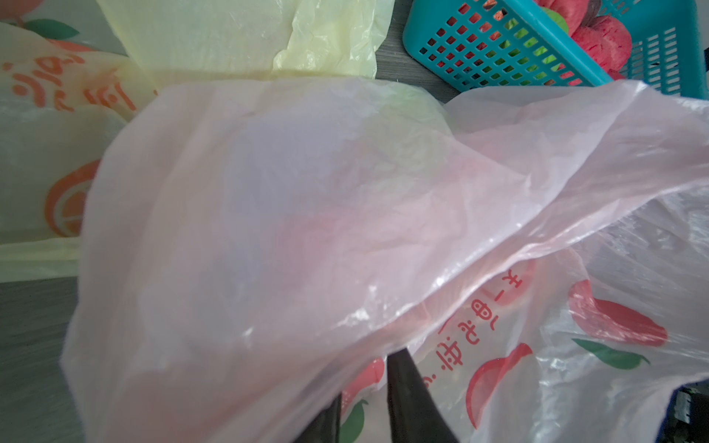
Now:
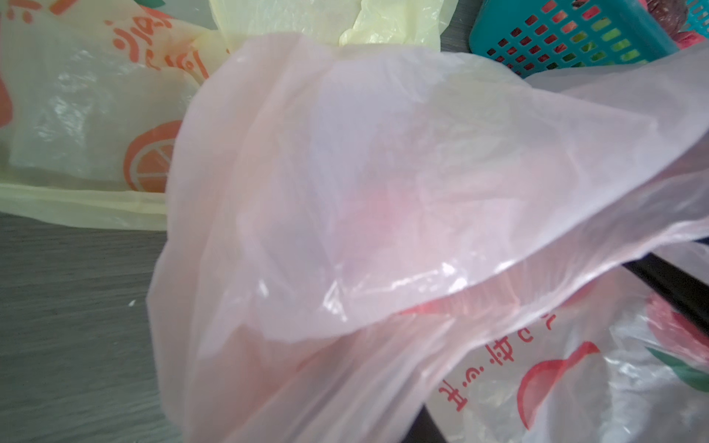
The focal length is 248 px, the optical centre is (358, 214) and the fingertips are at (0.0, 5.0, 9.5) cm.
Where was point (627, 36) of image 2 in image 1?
[542, 44]
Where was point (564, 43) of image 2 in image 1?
[486, 45]
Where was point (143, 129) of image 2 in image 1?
[63, 172]
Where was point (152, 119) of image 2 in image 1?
[73, 161]
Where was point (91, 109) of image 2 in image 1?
out of view
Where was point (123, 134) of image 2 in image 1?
[40, 181]
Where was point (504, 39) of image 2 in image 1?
[432, 39]
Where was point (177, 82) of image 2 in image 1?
[97, 119]
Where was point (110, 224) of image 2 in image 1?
[33, 275]
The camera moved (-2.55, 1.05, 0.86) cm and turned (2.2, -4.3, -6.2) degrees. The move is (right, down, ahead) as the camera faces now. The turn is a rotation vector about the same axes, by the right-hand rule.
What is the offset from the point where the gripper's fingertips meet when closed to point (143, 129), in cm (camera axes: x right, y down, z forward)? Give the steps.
Same point in image 1: (63, 172)
Lens distortion: small
With the camera's turn undone = (63, 172) rotated by (-2.2, 4.3, 6.2) degrees = (111, 157)
Disparity in x = 111 - 143 = -32 px
Pixels from centre = 111 - 358 = -247 px
Depth = (focal length * move right - pixels from centre * move ahead) / disparity = (248 * (-2.55) - (-247) * 0.86) / (-32) = (-632.4 - (-212.42)) / (-32) = -419.98 / (-32) = 13.1 cm
Right of the camera ≈ -11.4 cm
Down from the camera ≈ -4.2 cm
Offset = (right, down, depth) - fingertips = (-11.4, -4.2, 13.1) - (0.0, 5.0, 9.5) = (-11.4, -9.2, 3.6) cm
Between the fingers? no
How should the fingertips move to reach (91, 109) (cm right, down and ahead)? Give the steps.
Same point in image 1: out of view, so can't triangulate
Depth by eye ≈ 11.3 cm
Right of the camera ≈ -12.2 cm
Down from the camera ≈ -4.5 cm
Offset = (right, down, depth) - fingertips = (-12.2, -4.5, 11.3) - (0.0, 5.0, 9.5) = (-12.2, -9.5, 1.8) cm
Between the fingers? no
